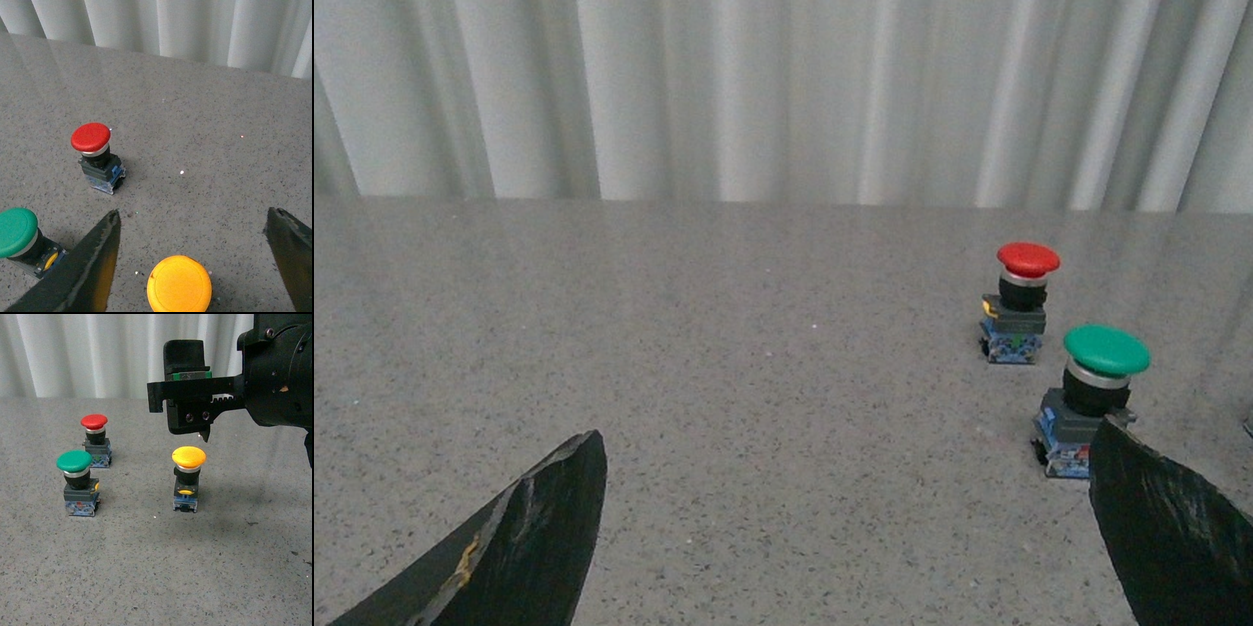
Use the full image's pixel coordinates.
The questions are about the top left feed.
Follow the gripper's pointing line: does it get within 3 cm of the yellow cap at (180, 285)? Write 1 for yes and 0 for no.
0

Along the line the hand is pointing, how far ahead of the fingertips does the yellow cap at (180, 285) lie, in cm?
1.7 cm

